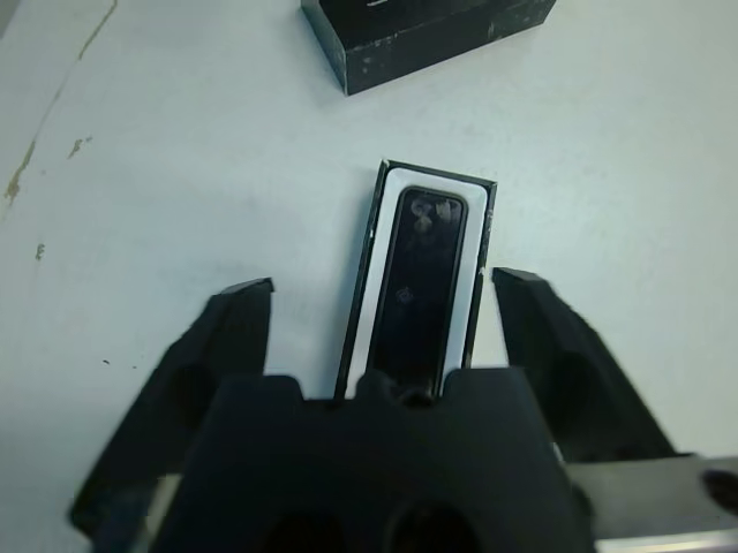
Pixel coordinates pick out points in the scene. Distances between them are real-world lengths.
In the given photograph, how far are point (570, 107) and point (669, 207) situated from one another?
75mm

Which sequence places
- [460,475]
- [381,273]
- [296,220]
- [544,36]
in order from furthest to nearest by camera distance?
1. [544,36]
2. [296,220]
3. [381,273]
4. [460,475]

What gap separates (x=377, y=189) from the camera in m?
0.15

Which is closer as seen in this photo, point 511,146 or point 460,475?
point 460,475

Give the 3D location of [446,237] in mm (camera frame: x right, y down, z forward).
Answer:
(28, -25, 149)

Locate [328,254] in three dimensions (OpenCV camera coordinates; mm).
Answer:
(-26, -20, 165)

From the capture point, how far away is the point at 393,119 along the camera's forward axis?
0.569 feet

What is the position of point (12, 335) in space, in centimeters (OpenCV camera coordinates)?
(-16.8, 1.8, 15.1)

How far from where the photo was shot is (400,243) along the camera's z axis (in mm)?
147

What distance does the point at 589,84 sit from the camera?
0.18m

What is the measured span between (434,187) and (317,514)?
13.5 cm

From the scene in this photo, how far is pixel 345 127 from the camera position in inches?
6.75

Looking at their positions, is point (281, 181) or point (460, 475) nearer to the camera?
point (460, 475)

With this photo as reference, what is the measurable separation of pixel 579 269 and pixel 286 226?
14.7cm

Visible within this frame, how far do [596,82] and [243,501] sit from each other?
0.796 ft

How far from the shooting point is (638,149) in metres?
0.18

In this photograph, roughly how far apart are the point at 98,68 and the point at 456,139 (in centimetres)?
18.2

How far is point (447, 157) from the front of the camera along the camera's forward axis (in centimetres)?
17.3

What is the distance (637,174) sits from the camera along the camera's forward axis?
181 mm

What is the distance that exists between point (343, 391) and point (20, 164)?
0.19m

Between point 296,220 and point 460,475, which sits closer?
point 460,475

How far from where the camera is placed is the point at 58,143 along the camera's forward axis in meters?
0.16

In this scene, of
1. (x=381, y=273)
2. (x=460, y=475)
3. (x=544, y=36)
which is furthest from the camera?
(x=544, y=36)
